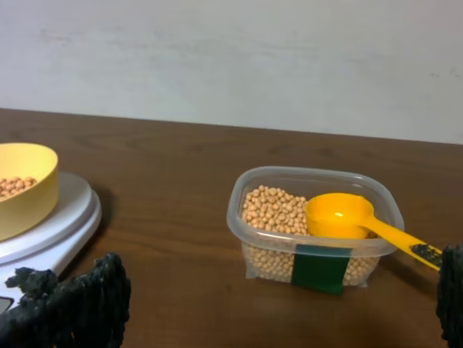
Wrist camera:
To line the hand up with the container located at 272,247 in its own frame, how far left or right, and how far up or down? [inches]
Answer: left by 0.2 in, down by 3.6 in
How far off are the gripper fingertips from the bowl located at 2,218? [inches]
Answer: ~10.7 in
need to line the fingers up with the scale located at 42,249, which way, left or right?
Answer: left
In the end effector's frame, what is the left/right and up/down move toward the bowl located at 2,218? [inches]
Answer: left by 8.8 in, down by 2.7 in
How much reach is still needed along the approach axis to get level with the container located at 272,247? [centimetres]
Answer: ~13.6 cm
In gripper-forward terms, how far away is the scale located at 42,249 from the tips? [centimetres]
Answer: ~15.6 cm
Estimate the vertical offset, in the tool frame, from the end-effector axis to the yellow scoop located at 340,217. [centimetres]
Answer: down by 9.2 cm
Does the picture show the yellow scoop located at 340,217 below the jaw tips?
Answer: no
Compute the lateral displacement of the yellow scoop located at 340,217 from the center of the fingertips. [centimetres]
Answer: right by 6.0 cm
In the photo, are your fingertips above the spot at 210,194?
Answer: no
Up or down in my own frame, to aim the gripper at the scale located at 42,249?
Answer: down
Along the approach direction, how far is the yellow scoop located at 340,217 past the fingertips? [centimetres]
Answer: ~18.2 cm
